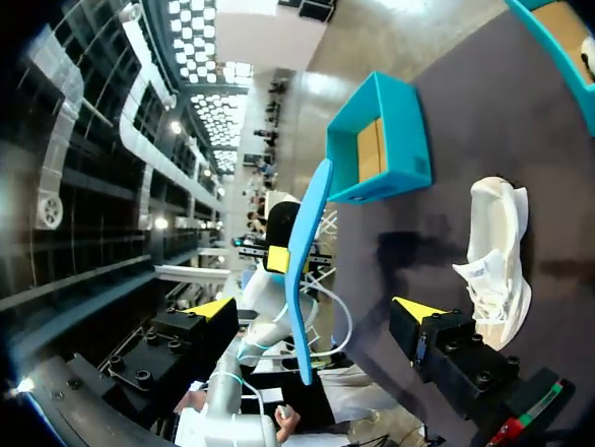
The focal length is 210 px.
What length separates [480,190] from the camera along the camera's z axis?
0.21 meters

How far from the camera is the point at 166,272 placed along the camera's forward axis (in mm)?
6180

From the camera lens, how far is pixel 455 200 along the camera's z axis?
1.190 feet

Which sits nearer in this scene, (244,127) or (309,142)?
(309,142)

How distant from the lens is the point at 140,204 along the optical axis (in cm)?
532.1

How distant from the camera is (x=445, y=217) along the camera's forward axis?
0.39 m

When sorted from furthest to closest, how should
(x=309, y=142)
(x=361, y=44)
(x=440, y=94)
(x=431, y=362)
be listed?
1. (x=309, y=142)
2. (x=361, y=44)
3. (x=440, y=94)
4. (x=431, y=362)

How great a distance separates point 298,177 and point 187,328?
5.27 meters

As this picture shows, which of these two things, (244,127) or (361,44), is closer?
(361,44)

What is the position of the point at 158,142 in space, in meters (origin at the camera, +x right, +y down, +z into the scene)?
(-4.709, -2.669, 5.716)

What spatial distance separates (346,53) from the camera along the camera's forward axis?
266.0cm

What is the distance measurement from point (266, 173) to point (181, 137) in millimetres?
3767

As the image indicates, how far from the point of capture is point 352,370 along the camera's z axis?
3.296ft

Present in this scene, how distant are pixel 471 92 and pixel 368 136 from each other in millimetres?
449

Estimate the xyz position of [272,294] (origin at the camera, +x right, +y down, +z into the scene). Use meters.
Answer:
(-0.056, 0.155, 0.452)

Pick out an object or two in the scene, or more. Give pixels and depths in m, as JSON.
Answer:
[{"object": "insole", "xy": [306, 249], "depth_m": 0.180}]

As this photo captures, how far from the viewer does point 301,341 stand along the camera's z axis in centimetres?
19.8

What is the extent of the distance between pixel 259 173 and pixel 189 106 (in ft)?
13.25
